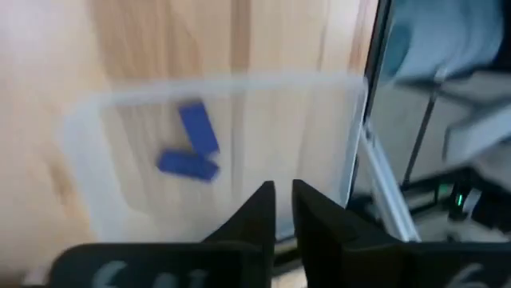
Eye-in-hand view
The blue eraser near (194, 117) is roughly 0.7 in across.
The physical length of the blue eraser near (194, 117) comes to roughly 1.8 in.
